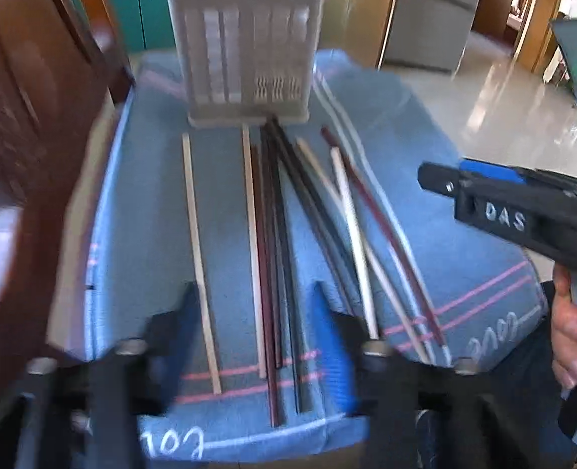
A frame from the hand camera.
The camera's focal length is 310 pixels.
The depth of the chopsticks near (271,252) is 23.0 centimeters.
Going straight from the point at (262,332) to the chopsticks near (271,252) covers 6.2 centimeters.
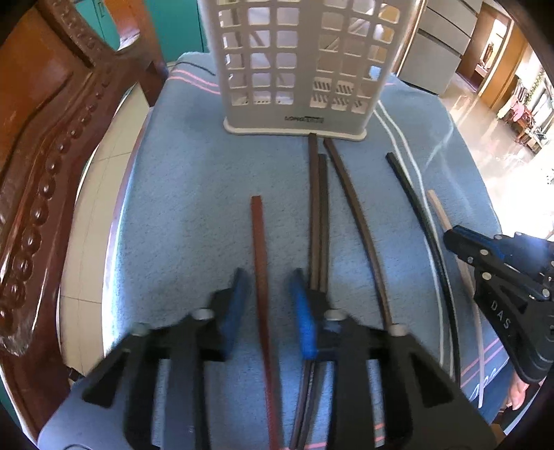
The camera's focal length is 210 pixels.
The depth of the table near (119,215) is 11.7 centimeters.
Going straight from the basket near (294,69) to the point at (247,52) covers 3.5 centimeters.
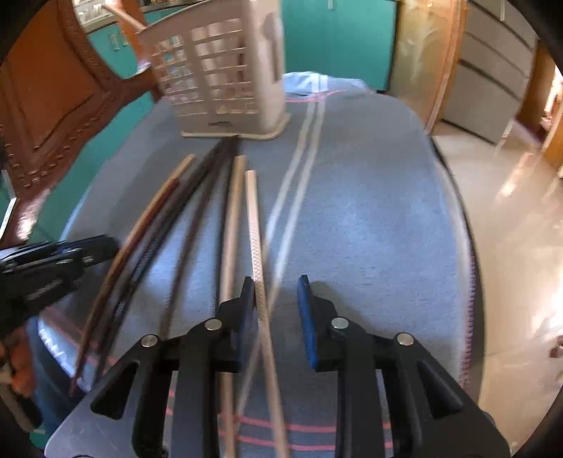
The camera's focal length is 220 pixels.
The depth of the pale textured chopstick near (254,226) is 15.3 centimeters.
Going straight from the point at (341,88) to the pale textured chopstick near (254,226) covers 23.4 centimeters.
